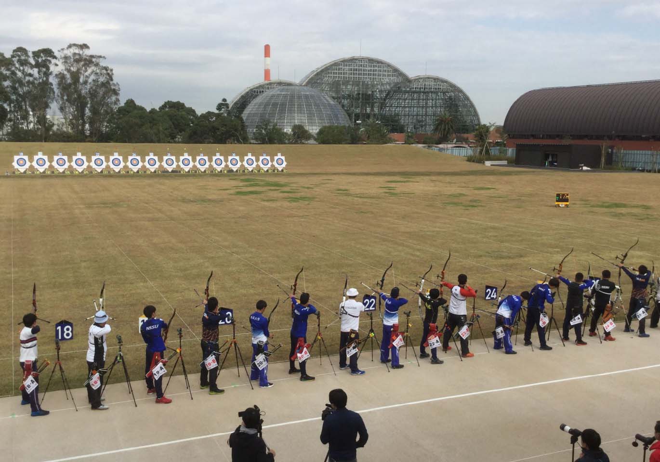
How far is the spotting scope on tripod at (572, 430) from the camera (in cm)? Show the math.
Endpoints: (559, 426), (581, 434)
Physical size ≈ 25.4 cm
Apparent size = √((581 - 559)² + (434 - 426)²) = 23 px
Focal length ≈ 610 px
Distance from the camera = focal length × physical size / apparent size = 610 × 25.4 / 23 = 673.7 cm
